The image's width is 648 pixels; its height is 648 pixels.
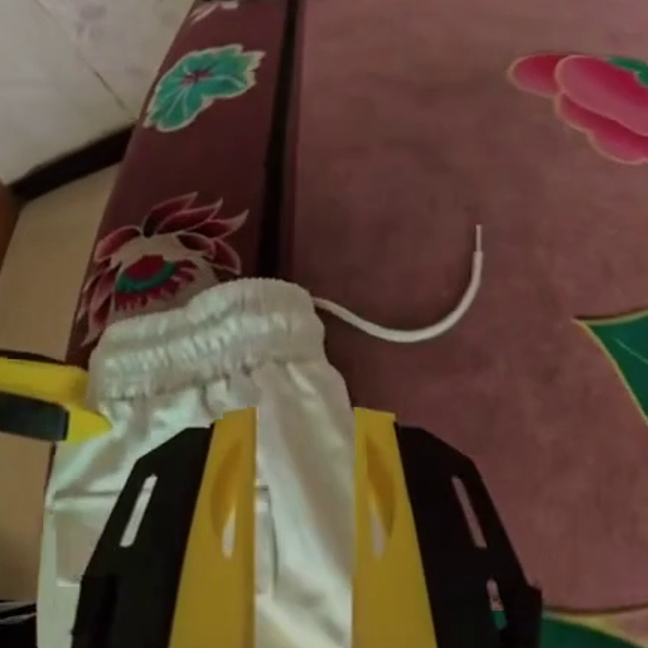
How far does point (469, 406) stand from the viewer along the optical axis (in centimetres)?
30.3

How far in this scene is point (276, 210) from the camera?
0.43 metres

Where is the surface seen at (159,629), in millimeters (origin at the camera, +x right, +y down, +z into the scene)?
(-27, 49, 53)

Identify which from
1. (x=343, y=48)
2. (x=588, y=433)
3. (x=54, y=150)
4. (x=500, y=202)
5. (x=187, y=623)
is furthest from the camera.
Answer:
(x=54, y=150)

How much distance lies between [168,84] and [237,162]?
0.963ft

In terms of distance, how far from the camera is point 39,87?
1.71 m

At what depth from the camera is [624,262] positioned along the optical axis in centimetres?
33.0

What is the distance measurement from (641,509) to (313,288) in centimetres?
32.5

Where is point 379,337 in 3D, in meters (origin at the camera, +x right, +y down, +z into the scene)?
(0.044, 0.010, 0.336)

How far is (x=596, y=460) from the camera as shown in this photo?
265 millimetres

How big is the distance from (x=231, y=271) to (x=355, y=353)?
149 millimetres

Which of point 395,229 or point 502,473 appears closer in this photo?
point 502,473

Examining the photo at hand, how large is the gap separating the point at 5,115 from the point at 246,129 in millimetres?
2277

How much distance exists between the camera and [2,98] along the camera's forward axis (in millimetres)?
1691

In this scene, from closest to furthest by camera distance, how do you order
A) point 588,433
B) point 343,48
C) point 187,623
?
point 187,623, point 588,433, point 343,48

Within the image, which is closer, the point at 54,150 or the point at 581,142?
the point at 581,142

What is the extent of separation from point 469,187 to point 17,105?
2465 millimetres

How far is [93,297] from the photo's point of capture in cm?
43.1

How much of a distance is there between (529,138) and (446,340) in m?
0.26

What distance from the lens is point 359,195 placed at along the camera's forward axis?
41.5cm

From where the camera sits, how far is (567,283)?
33.2cm

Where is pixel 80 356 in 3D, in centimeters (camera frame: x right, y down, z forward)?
(-25.5, 2.5, 39.4)

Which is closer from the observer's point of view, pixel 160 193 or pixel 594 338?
pixel 594 338
